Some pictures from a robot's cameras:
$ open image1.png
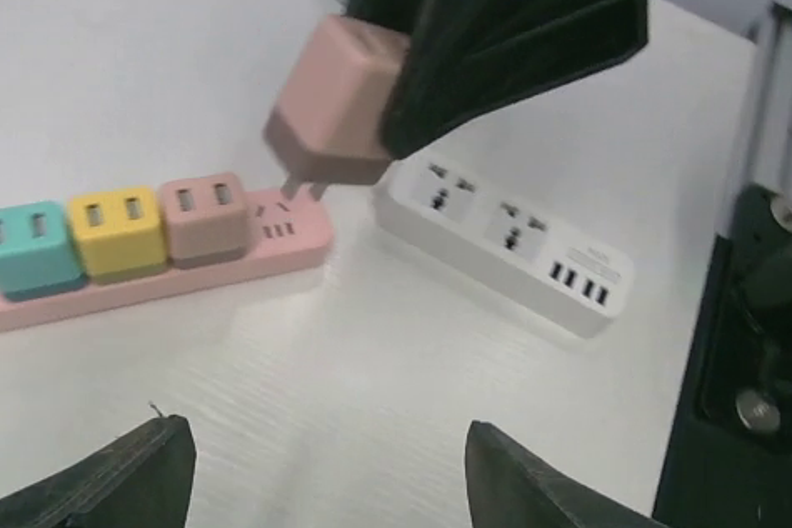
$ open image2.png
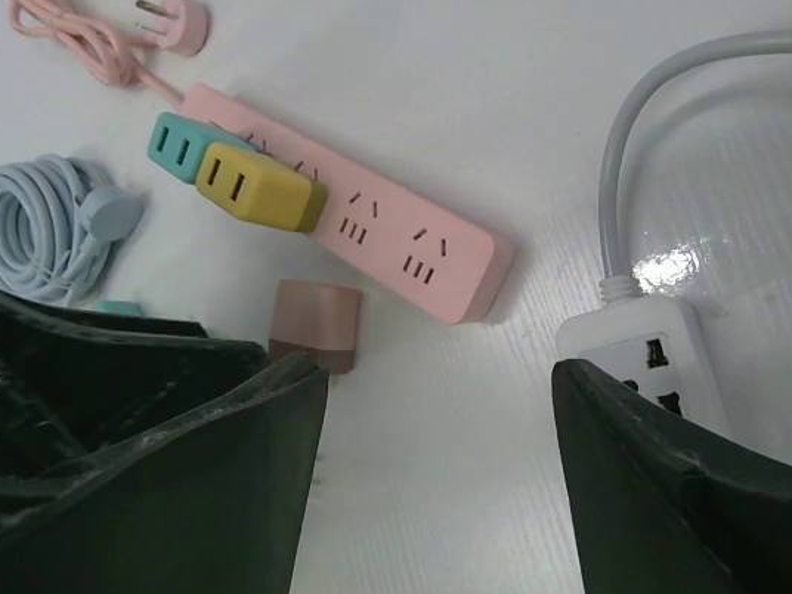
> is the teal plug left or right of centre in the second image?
left
